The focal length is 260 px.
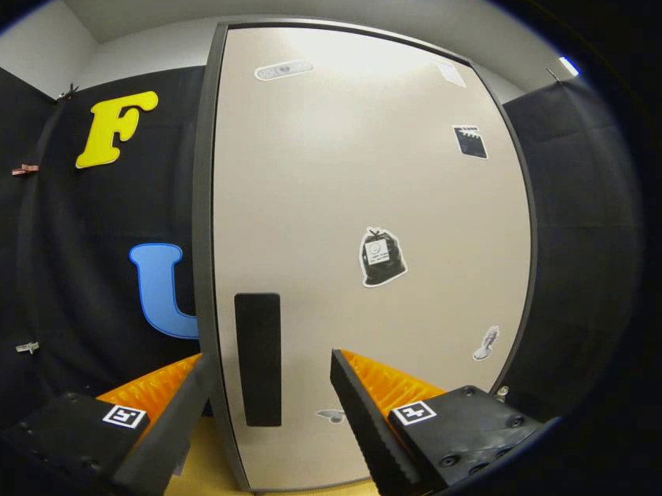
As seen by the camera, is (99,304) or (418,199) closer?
(418,199)

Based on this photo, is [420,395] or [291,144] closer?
[420,395]

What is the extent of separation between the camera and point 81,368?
1.400 feet

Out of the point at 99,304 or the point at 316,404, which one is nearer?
the point at 316,404

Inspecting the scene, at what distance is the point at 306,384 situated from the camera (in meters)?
0.195

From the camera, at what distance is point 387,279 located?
0.206 meters

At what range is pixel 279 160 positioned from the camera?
7.41 inches

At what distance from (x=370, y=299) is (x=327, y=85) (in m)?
0.221

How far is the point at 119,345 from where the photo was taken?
0.496 metres

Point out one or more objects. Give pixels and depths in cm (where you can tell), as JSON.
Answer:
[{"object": "door", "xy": [368, 251], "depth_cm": 20.2}, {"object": "handle", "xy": [257, 359]}]

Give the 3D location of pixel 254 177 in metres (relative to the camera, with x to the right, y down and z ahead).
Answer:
(-0.057, -0.063, 0.185)

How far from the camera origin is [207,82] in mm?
178

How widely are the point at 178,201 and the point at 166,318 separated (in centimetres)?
35.9

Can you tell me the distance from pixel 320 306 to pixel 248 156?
147mm

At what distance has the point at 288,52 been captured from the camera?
0.189 metres

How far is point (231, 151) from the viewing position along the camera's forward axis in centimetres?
18.1

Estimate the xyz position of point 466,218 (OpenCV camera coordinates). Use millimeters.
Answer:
(130, -30, 220)

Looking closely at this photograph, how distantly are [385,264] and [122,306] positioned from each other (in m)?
0.691
